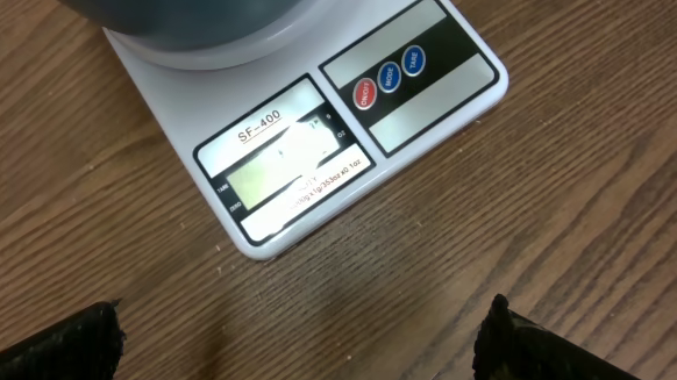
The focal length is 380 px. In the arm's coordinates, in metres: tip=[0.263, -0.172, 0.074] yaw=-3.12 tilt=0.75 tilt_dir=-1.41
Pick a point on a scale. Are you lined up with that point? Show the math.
Scale: at (287, 156)
Spot straight below the gripper: (326, 314)
Offset right in the picture ≈ -0.016 m
Offset up in the picture ≈ 0.070 m
Picture right, in the arm's axes = (cos(yaw), sin(yaw)) = (cos(-3.12), sin(-3.12)) = (-1.000, -0.022)
Picture up, in the arm's axes = (-sin(yaw), cos(yaw)) = (0.022, -1.000)
Move = offset right × picture right + offset up × picture up = -0.016 × (-1.000, -0.022) + 0.070 × (0.022, -1.000) = (0.018, -0.070) m
Goal = tip + move = (0.263, -0.172) + (0.018, -0.070) = (0.281, -0.242) m
Length of the move = √(0.018² + (-0.070)²) = 0.072 m
Lined up (within 0.02 m)? 0.072 ≥ 0.02, so no
